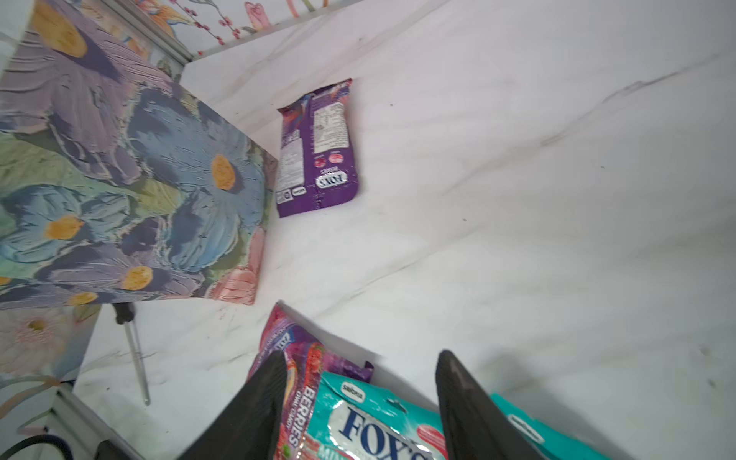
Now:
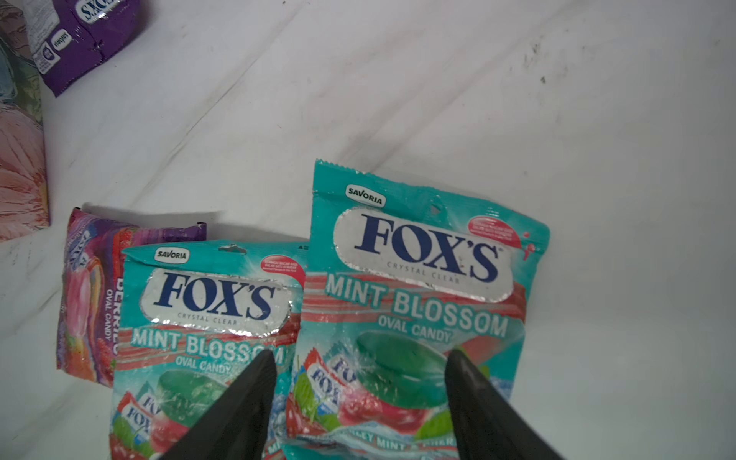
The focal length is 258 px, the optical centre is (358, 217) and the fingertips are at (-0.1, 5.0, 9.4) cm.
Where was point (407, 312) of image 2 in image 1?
out of view
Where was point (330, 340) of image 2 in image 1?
out of view
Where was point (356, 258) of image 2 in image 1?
out of view
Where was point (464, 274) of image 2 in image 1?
out of view
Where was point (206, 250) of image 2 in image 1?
[377, 397]
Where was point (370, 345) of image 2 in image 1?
out of view
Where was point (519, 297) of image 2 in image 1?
out of view
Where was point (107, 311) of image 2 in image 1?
[293, 407]
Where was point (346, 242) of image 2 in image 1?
out of view
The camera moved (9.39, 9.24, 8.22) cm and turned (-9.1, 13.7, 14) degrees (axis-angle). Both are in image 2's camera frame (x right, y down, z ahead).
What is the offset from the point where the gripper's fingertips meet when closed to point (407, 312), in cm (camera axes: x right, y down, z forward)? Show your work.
Match in image 1: out of view, so can't triangulate
Depth ≈ 13.0 cm
Right of the camera ≈ 2.5 cm
Down from the camera ≈ 4.5 cm
Offset = (right, down, depth) - fingertips = (2.5, 4.5, 13.0) - (-0.1, 5.0, 9.4) = (2.6, -0.5, 3.6) cm
Would the fingertips close on that exact spot? no
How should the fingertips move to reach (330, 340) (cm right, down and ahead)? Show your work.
Match in image 1: out of view, so can't triangulate
Depth ≈ 13.5 cm
Right of the camera ≈ -1.5 cm
Down from the camera ≈ 6.1 cm
Offset = (right, down, depth) - fingertips = (-1.5, 6.1, 13.5) - (-0.1, 5.0, 9.4) = (-1.4, 1.1, 4.1) cm
Would the fingertips close on that exact spot? no
